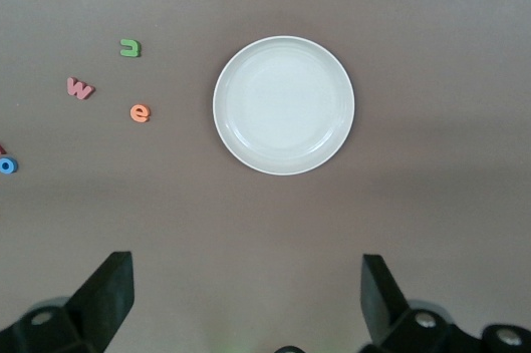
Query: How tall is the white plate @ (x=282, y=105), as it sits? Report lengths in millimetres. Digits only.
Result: 20
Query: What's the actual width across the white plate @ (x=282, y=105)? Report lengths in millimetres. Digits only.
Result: 197
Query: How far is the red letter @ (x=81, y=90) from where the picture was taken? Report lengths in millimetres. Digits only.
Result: 558
